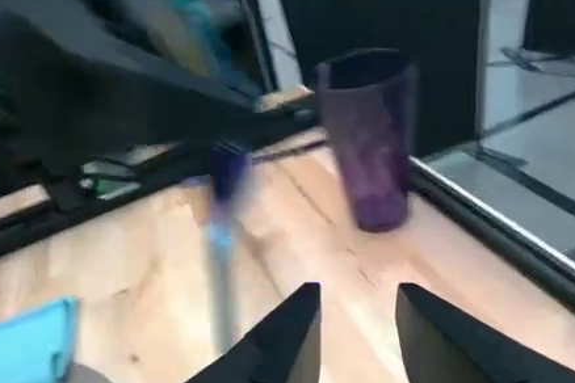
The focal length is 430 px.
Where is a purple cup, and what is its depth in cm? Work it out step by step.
Position in the image: (374, 159)
Edges: (366, 50), (366, 230)
Size in the image = 230 - 50 = 180 px
Physical size: about 16.9 cm
Distance from the camera = focal length * physical size / size in the image = 430 * 16.9 / 180 = 40.4 cm
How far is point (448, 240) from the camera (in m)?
0.403
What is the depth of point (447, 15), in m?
1.548
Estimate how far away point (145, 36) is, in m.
0.144
